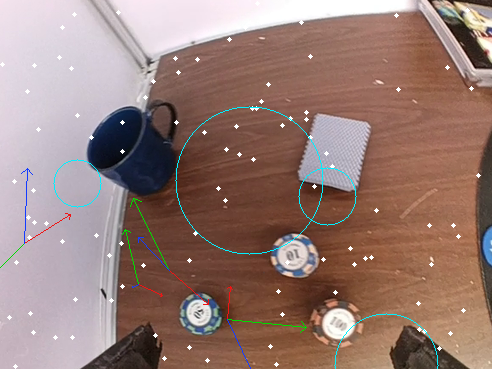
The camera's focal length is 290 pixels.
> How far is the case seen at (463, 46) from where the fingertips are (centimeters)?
44.6
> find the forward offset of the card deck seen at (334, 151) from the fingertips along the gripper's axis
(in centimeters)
23.5
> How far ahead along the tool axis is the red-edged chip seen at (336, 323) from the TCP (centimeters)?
9.3
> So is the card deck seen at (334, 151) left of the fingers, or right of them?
right
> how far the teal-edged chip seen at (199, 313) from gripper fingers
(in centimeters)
19.3
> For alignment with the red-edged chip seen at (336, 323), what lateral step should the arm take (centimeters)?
5.0 to the right
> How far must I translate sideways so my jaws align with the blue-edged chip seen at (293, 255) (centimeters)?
1.7 to the right
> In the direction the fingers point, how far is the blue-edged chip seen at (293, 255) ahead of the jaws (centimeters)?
15.3
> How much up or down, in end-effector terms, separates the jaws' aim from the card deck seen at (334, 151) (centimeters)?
0.7 up
